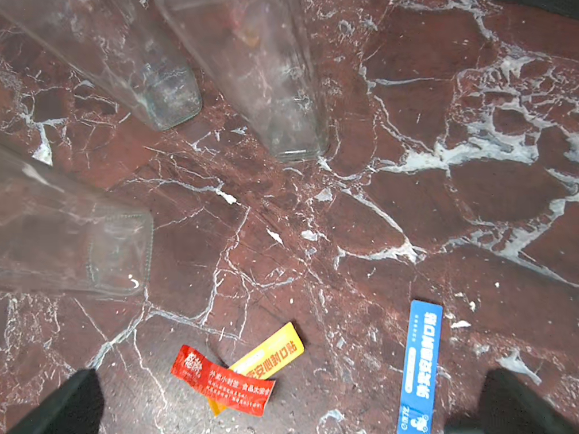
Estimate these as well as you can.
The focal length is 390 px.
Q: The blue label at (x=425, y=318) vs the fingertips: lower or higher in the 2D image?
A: In the 2D image, the blue label at (x=425, y=318) appears higher than the fingertips.
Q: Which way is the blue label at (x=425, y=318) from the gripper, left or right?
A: I'm going with right.
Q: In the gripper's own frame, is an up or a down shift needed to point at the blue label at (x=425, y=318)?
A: Move down.
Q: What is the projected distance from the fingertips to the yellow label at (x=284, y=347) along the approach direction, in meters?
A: Roughly 0.136 m ahead of the tips.
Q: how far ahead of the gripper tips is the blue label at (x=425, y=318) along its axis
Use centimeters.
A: About 13.4 cm, forward only.
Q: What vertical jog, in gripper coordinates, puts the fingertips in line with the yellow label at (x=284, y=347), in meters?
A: You'd move 0.146 m down.
